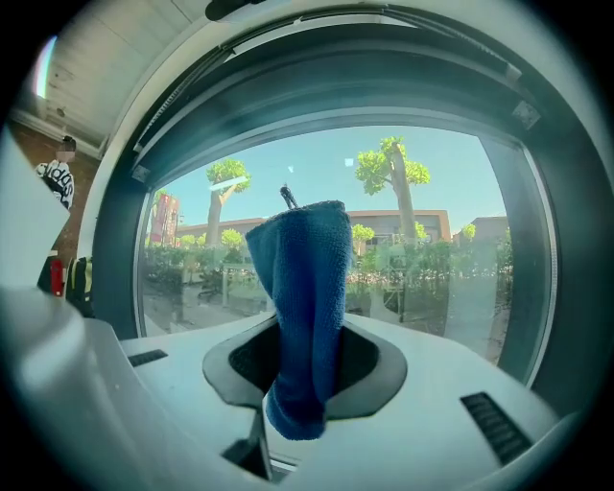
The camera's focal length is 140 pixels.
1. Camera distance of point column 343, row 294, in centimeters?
7.3 cm
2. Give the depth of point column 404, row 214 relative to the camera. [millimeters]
157 mm
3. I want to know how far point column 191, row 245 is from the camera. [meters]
0.244 m
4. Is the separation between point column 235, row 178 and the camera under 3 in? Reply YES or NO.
NO
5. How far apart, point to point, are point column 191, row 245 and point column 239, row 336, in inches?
10.6 in
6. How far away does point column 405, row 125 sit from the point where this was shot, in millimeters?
145 mm
